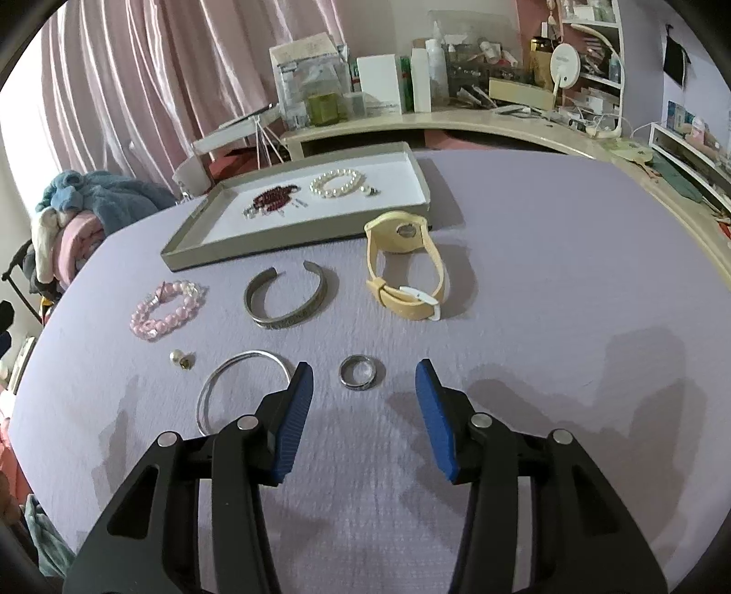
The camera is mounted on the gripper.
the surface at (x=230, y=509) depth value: 4.2 cm
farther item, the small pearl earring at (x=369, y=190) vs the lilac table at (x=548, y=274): the small pearl earring
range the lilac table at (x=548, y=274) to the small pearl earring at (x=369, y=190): 21.3 cm
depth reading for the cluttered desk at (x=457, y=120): 58.7 cm
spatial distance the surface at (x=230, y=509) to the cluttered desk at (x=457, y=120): 78.0 cm
